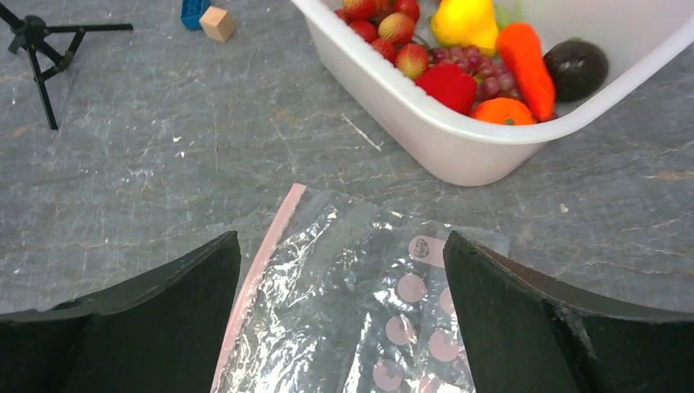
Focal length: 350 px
Input: For the carrot at pixel (519, 47) to come early in a sideways sweep across the picture, which side should the sweep start on, left or right?
Output: right
Input: If you listed the objects in the order a Hebrew reader scans a line, which comes last, the food at pixel (577, 63) or the red pepper at pixel (447, 82)?
Output: the red pepper
Input: Suppose a caption reads 'the red pepper at pixel (447, 82) appears on the right side of the food at pixel (577, 63)'. Is the caption correct?
Output: no
Input: Suppose a fan blew on the carrot at pixel (519, 47) from the side that faces away from the centre of the picture. Which way would it get pushed, left or right?
Output: left
